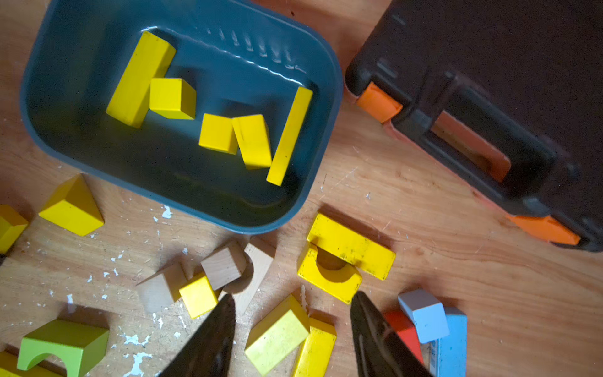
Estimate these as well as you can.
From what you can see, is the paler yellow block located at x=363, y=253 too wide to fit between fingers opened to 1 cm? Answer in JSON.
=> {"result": true}
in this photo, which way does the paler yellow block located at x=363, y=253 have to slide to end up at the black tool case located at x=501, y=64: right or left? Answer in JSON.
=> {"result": "right"}
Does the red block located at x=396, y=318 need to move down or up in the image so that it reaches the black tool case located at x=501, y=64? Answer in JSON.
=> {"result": "up"}
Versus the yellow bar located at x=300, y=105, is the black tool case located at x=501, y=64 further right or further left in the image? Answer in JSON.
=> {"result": "right"}
